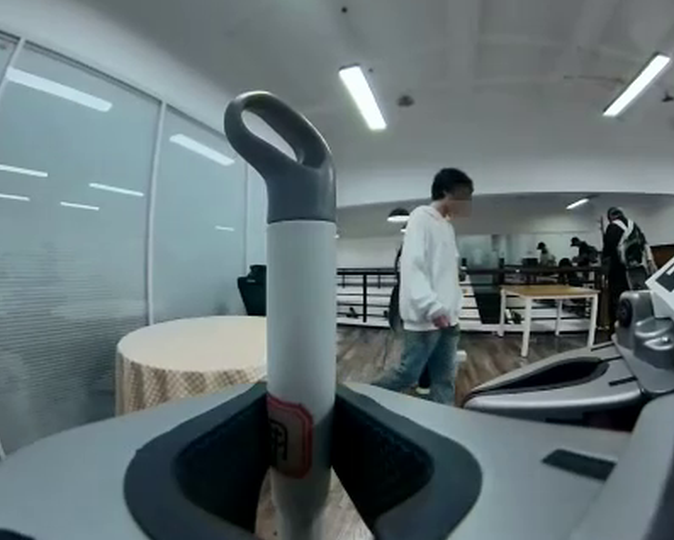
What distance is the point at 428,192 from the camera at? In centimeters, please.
402 cm.
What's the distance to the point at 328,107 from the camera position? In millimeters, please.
3345 mm.
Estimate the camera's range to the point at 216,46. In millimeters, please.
1854 mm.
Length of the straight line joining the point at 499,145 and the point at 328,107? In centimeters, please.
282 cm.
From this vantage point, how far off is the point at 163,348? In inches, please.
37 in.
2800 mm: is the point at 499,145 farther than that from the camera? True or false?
True.
